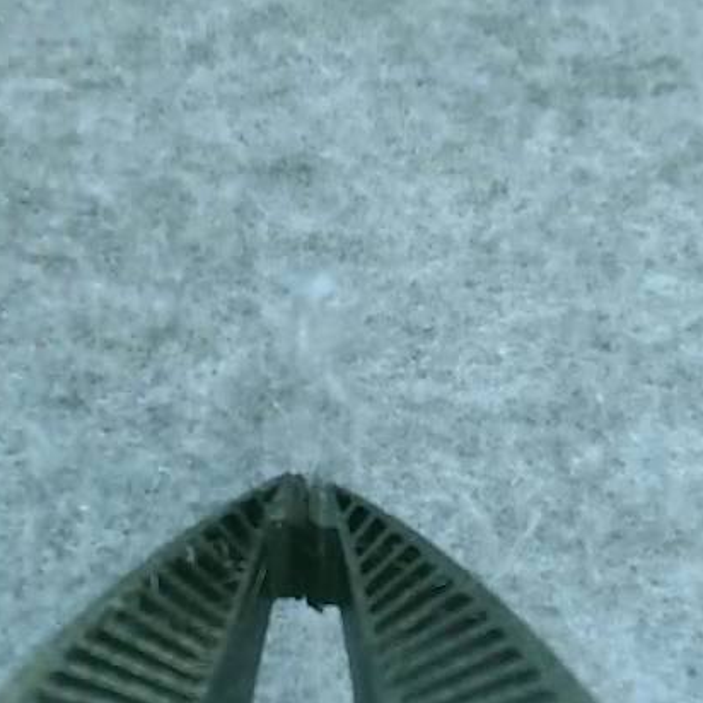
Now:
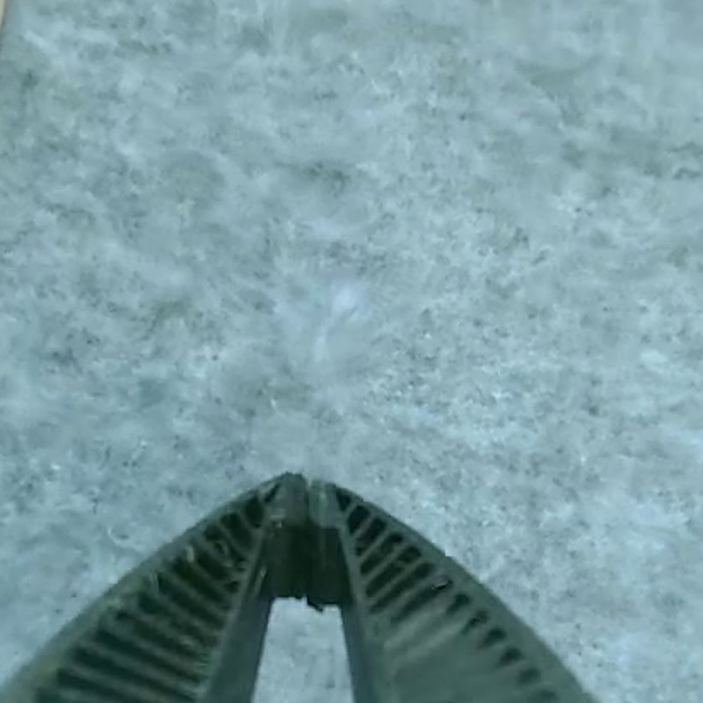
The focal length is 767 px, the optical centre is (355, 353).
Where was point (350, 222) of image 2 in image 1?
[321, 212]
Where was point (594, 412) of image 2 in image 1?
[607, 348]
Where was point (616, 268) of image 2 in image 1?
[604, 200]
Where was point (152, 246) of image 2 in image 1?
[136, 276]
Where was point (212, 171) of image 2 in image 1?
[179, 191]
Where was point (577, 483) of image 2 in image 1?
[600, 423]
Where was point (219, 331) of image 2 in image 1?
[213, 346]
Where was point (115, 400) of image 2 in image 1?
[126, 432]
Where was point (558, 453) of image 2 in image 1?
[575, 395]
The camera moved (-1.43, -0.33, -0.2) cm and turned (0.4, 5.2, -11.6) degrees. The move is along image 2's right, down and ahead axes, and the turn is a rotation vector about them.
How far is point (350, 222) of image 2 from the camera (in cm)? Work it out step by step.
In image 1: (321, 212)
Lens distortion: small
Corrected for the turn = (321, 212) rotated by (-0.4, -5.2, 11.6) degrees = (280, 206)
Disparity in x = 280 - 350 = -70 px
Pixels from centre = 280 - 355 = -75 px
Depth = (focal length * move right - pixels from centre * move ahead) / disparity = (767 * (-1.43) - (-75) * (-0.2)) / (-70) = (-1096.81 - 15) / (-70) = -1111.81 / (-70) = 15.9 cm
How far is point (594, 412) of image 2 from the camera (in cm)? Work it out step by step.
In image 1: (607, 348)
Lens distortion: small
Corrected for the turn = (607, 348) rotated by (-0.4, -5.2, 11.6) degrees = (528, 396)
Disparity in x = 528 - 594 = -66 px
Pixels from centre = 528 - 355 = 173 px
Depth = (focal length * move right - pixels from centre * move ahead) / disparity = (767 * (-1.43) - 173 * (-0.2)) / (-66) = (-1096.81 - (-34.6)) / (-66) = -1062.21 / (-66) = 16.1 cm
